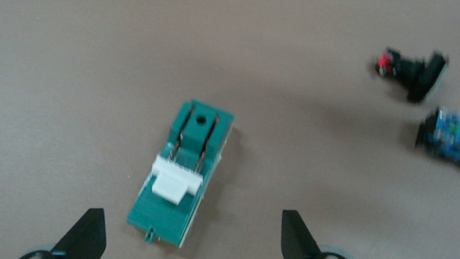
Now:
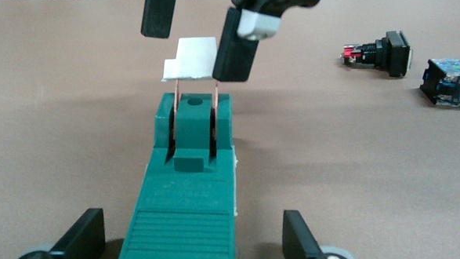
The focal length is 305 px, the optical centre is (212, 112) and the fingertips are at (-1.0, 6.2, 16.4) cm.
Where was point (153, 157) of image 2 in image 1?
[164, 148]
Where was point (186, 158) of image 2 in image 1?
[185, 154]
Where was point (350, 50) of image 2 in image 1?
[386, 59]
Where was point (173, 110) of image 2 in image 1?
[185, 122]
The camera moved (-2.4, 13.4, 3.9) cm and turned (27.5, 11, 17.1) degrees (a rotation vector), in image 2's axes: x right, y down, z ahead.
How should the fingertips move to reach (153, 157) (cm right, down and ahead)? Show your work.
In image 1: (164, 148)
Lens distortion: small
Corrected for the turn = (164, 148) rotated by (-27.5, -11, -17.1) degrees = (126, 353)
Parallax in y = 353 − 157 = 196 px
Pixels from centre = 353 − 112 = 241 px
Depth = (focal length × move down − pixels from centre × move ahead) ÷ parallax = (305 × 13.4 − 241 × 3.9) ÷ 196 = (4087 − 939.9) ÷ 196 = 3147.1 ÷ 196 = 16.1 cm
Right of the camera = (x − centre x) × depth ÷ focal length = (153 − 212) × 16.1 ÷ 305 = -3.1 cm
Down from the camera = (y − centre y) × depth ÷ focal length = (157 − 112) × 16.1 ÷ 305 = 2.4 cm
Offset = (right, down, depth) − fingertips = (-3.1, 2.4, 16.1) − (-1.0, 6.2, 16.4) = (-2.1, -3.8, -0.3) cm
If I closed now, would that point be between the fingertips? no
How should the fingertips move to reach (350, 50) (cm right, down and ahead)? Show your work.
In image 1: (386, 59)
Lens distortion: small
Corrected for the turn = (386, 59) rotated by (-27.5, -11, -17.1) degrees = (315, 168)
Parallax in y = 168 − 50 = 118 px
Pixels from centre = 168 − 112 = 56 px
Depth = (focal length × move down − pixels from centre × move ahead) ÷ parallax = (305 × 13.4 − 56 × 3.9) ÷ 118 = (4087 − 218.4) ÷ 118 = 3868.6 ÷ 118 = 32.8 cm
Right of the camera ≈ 15.0 cm
Down from the camera ≈ -6.7 cm
Offset = (right, down, depth) − fingertips = (15.0, -6.7, 32.8) − (-1.0, 6.2, 16.4) = (16.0, -12.9, 16.4) cm
If I closed now, would that point be between the fingertips? no
